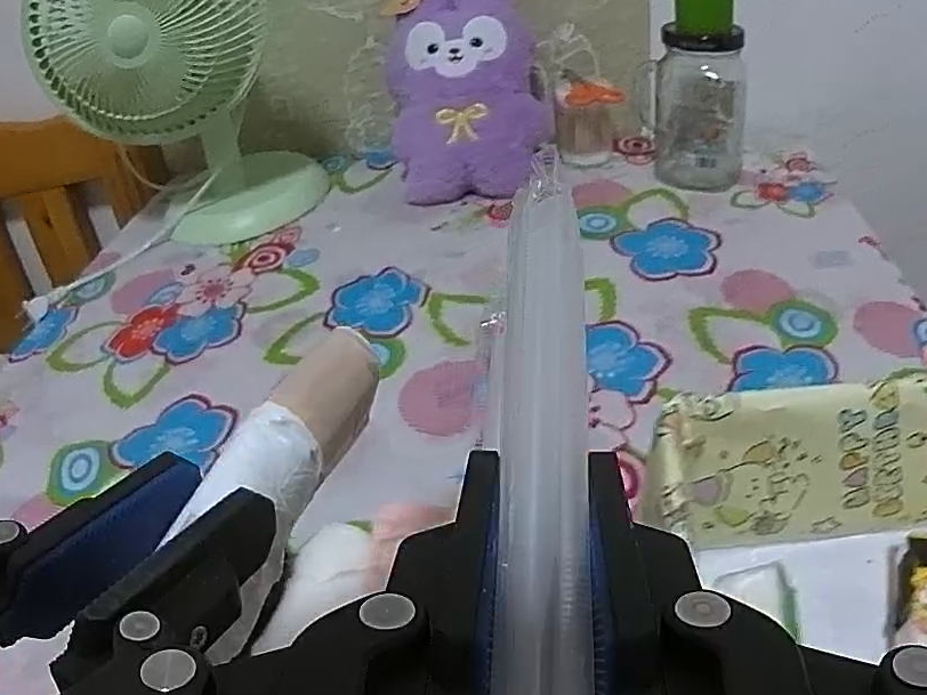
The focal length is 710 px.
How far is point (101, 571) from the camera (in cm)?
10.8
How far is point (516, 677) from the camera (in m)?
0.086
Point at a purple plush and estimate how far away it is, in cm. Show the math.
Location: (470, 126)
Edge pixels: (392, 91), (528, 79)
Size in the image = sqrt((528 - 392)^2 + (91 - 79)^2) = 137 px
True size: about 12.2 cm
Distance from the camera = focal length * true size / size in the image = 710 * 12.2 / 137 = 63.2 cm
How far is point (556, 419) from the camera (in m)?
0.107
